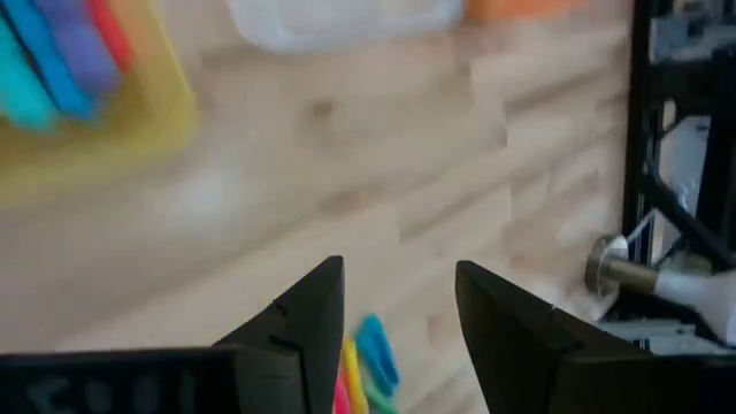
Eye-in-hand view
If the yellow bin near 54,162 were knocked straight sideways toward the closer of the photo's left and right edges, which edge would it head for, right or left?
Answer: left
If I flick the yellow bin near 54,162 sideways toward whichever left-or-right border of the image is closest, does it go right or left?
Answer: left
